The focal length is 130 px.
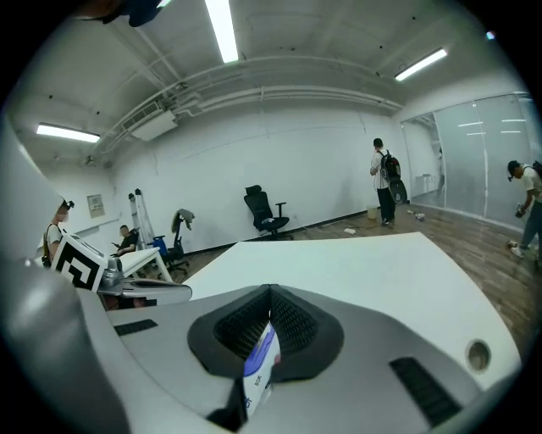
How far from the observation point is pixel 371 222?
88.41 inches

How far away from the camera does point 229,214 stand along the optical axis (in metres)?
2.493

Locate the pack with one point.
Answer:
(259, 364)

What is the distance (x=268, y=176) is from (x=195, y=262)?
222.3 cm

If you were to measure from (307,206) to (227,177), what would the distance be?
173.0 centimetres

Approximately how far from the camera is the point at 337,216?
272.9 centimetres

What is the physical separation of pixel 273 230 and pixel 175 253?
1.769 metres

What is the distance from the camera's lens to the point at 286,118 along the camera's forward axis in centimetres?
215.1

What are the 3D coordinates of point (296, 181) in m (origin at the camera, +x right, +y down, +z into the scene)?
(0.506, -0.783, 2.471)

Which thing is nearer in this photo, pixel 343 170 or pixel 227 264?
pixel 227 264

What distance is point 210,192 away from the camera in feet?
7.739

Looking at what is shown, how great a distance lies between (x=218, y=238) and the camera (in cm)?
257.3

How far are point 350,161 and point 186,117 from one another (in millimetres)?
3679

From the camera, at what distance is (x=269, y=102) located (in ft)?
6.705

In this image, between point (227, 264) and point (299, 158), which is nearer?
point (227, 264)

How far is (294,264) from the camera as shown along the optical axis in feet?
1.406

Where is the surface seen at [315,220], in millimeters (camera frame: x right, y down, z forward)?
(960, 1, 2705)

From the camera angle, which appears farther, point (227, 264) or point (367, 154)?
point (367, 154)
